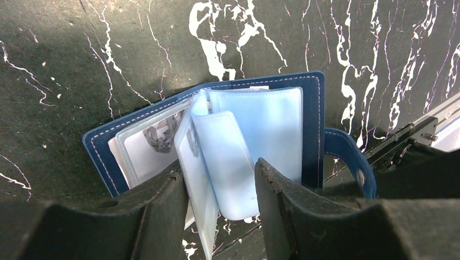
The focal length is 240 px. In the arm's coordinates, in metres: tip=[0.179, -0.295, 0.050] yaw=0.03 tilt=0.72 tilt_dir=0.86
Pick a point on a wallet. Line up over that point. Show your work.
Wallet: pixel (246, 119)
Where the gripper would land: (221, 160)
Offset right in the image ≈ 0.018 m
Offset up in the image ≈ 0.024 m
Image right, in the arm's axes = (cos(yaw), sin(yaw)) = (cos(0.03), sin(0.03)) = (1.000, 0.030)
Image up, in the arm's axes = (-sin(yaw), cos(yaw)) = (-0.030, 1.000)
Move = offset right × image right + offset up × image up = 0.018 × (1.000, 0.030) + 0.024 × (-0.030, 1.000) = (0.017, 0.025) m
Target = tip + move = (0.179, -0.295) + (0.017, 0.025) = (0.196, -0.270) m
Length of the move = √(0.017² + 0.025²) = 0.030 m
Lined up already (within 0.02 m)? 0.030 ≥ 0.02, so no
